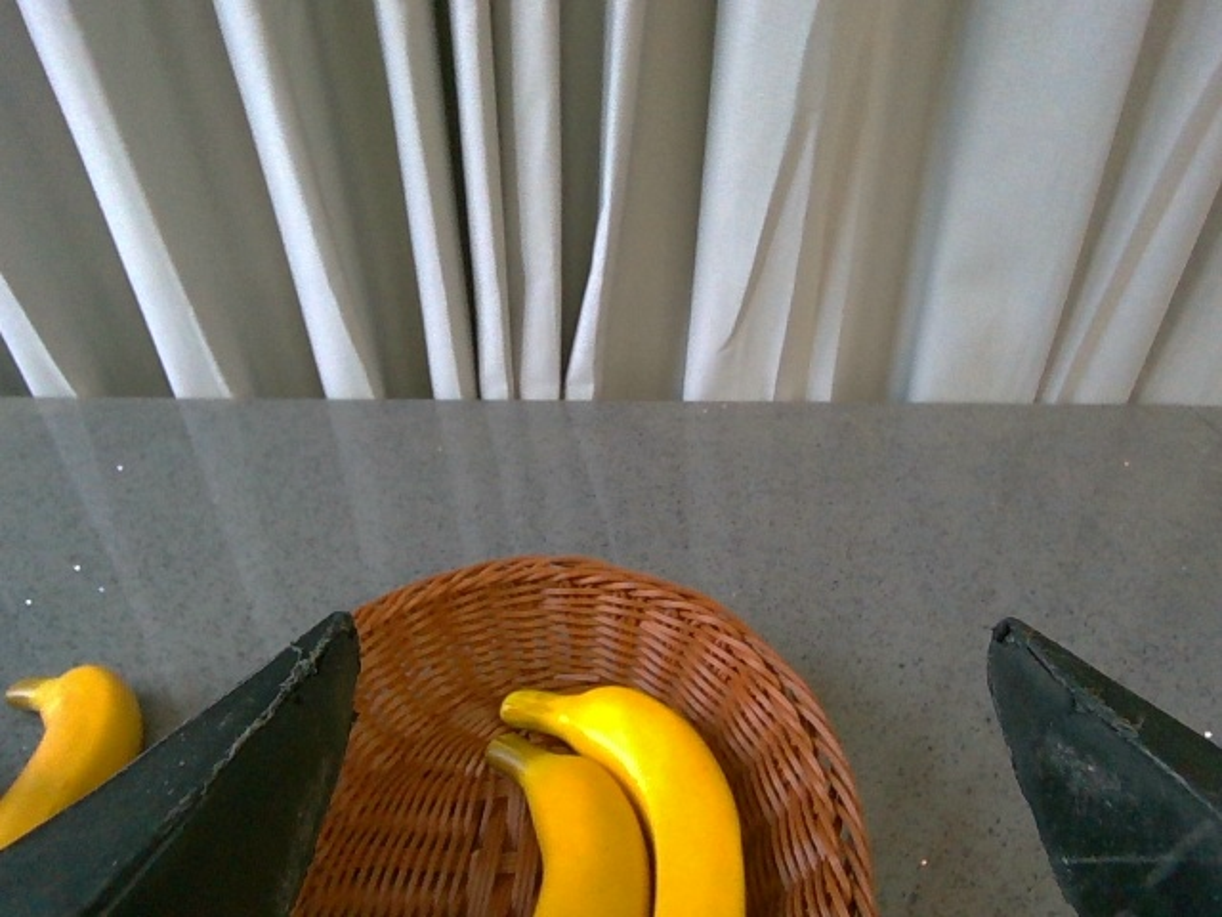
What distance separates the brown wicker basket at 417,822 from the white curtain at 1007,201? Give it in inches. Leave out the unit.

20.9

